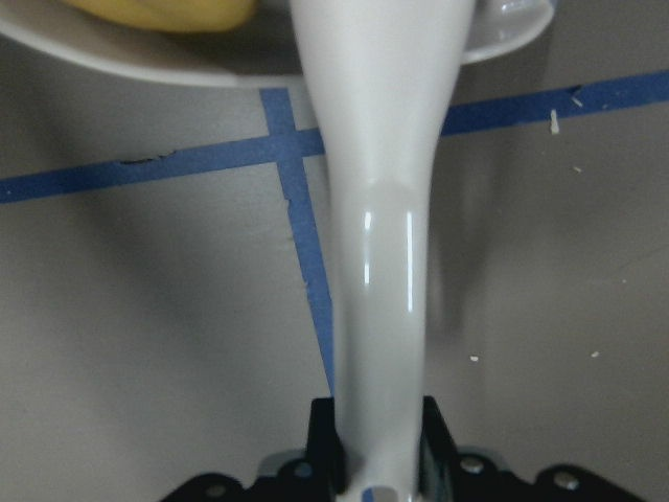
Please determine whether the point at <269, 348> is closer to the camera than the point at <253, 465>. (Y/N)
Y.
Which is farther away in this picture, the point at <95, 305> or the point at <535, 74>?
point at <95, 305>
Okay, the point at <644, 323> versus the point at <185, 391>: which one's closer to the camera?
point at <644, 323>
